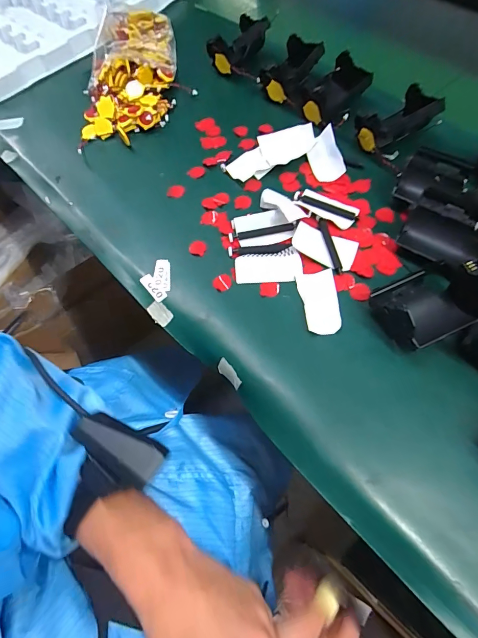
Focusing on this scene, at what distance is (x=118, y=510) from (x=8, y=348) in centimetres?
15.7

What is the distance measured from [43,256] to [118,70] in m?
0.63

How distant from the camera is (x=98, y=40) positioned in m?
0.47

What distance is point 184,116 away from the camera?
40.7 centimetres

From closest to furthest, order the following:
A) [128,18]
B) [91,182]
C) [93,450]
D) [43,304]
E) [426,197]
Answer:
[93,450]
[426,197]
[91,182]
[128,18]
[43,304]

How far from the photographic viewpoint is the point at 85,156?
39.3 centimetres

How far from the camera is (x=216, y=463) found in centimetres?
40.0

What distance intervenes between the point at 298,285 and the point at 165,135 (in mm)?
239

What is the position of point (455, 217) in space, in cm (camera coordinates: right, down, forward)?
(18.0, -8.4, 29.5)

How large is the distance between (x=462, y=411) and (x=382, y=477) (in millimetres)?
72

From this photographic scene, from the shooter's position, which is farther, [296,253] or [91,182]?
[91,182]

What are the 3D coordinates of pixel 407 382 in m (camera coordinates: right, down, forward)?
(0.121, 0.045, 0.256)

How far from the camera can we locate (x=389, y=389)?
0.26 m

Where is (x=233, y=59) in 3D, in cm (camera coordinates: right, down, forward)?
(-0.6, -30.0, 41.0)

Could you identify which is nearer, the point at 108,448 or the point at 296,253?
the point at 108,448

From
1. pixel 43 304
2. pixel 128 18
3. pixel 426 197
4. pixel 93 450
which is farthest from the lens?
pixel 43 304

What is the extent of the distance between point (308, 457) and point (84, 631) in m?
0.20

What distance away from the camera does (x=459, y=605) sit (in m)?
0.20

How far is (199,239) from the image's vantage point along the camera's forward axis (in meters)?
0.33

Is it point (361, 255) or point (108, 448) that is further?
point (361, 255)

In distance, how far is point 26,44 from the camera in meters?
0.48

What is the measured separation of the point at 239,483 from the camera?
391mm

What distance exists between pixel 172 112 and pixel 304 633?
553 mm
